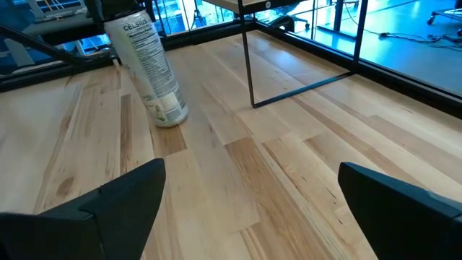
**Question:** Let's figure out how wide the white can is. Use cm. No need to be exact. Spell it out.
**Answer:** five centimetres

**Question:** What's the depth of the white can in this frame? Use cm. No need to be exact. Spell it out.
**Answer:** twenty-eight centimetres

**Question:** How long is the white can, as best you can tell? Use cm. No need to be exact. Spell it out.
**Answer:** fifteen centimetres

